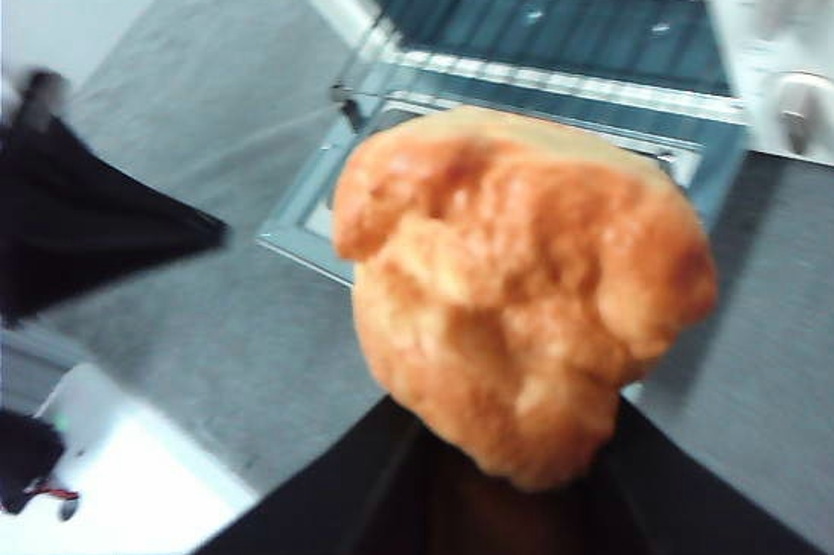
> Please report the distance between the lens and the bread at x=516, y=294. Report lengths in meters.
about 0.080 m
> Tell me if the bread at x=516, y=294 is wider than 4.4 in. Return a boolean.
false
